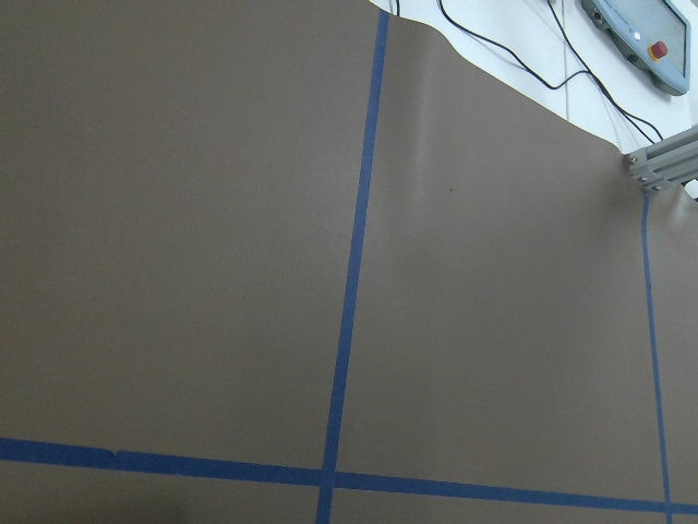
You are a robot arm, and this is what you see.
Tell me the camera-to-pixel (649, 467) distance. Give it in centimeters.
51.4 centimetres.
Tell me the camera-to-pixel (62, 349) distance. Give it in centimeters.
27.1 centimetres.
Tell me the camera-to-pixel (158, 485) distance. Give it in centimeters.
28.0 centimetres.
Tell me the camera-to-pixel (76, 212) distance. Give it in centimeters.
29.1 centimetres.
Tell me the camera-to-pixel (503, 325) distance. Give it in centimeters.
45.0 centimetres.
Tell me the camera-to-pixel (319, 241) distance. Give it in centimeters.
37.0 centimetres.
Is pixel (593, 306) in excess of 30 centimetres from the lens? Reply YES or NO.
YES.
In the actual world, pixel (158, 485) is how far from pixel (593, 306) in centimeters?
44.2 centimetres.
